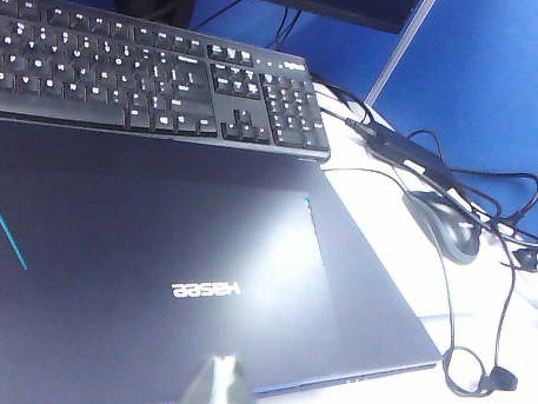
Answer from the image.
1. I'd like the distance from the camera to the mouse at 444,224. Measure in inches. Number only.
22.4
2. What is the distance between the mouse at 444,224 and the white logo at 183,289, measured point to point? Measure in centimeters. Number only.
32.8
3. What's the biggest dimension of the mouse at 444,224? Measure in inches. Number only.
4.0
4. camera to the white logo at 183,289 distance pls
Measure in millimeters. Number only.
348
